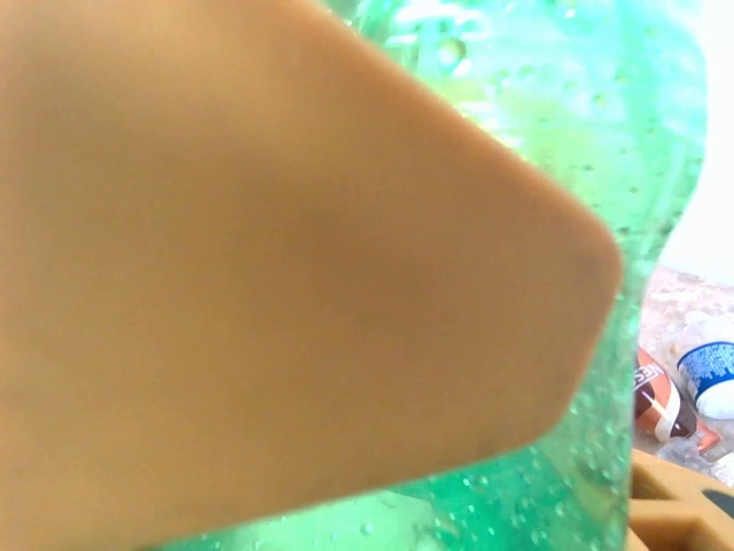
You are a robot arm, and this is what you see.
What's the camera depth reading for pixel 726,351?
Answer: Roughly 39.4cm.
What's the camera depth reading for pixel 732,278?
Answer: Roughly 54.4cm.
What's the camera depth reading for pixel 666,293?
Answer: Roughly 54.2cm.
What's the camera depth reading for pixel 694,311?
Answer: Roughly 51.3cm.
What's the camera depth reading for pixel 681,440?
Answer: Roughly 36.5cm.
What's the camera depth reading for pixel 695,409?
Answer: Roughly 39.4cm.
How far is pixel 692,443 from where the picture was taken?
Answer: Roughly 36.1cm.
